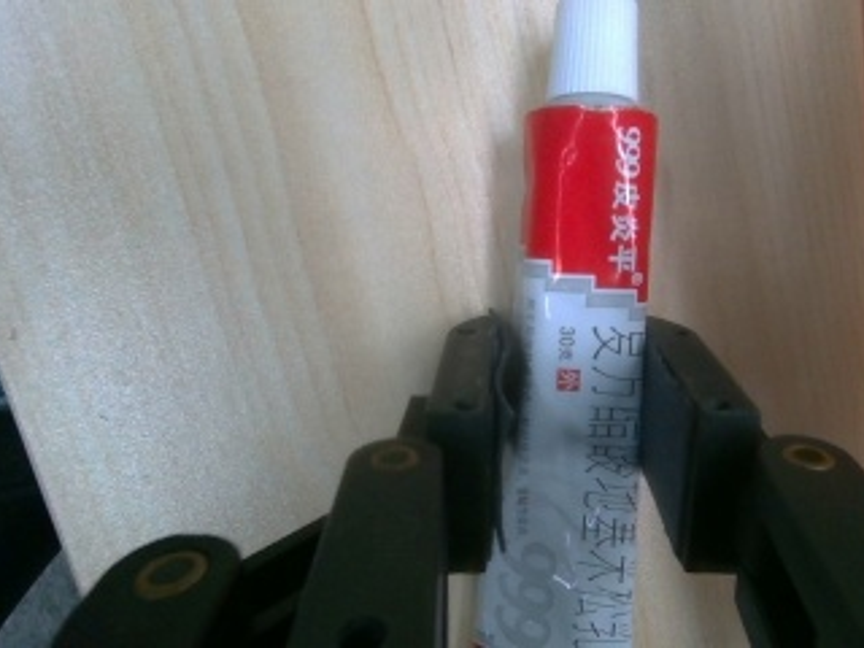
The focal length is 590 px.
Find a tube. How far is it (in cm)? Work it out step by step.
Position in the image: (557, 581)
Opposite edges: (521, 321), (642, 329)
Size in pixels = √((642 - 521)² + (329 - 321)²) = 121 px
True size ≈ 1.8 cm
Distance = focal length · true size / size in pixels = 590 · 1.8 / 121 = 8.8 cm
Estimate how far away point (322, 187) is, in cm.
10.5
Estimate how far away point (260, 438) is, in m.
0.108
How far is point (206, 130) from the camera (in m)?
0.100
